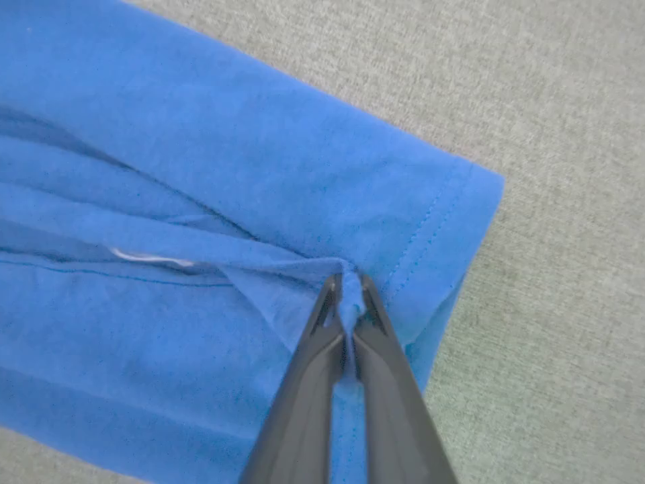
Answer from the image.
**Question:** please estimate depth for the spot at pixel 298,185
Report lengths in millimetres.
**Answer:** 106 mm

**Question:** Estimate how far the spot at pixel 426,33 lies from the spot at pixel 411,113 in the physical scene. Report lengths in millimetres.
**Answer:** 32 mm

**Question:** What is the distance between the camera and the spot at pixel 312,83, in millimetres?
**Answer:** 118 mm

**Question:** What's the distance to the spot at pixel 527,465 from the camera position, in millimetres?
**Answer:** 114 mm

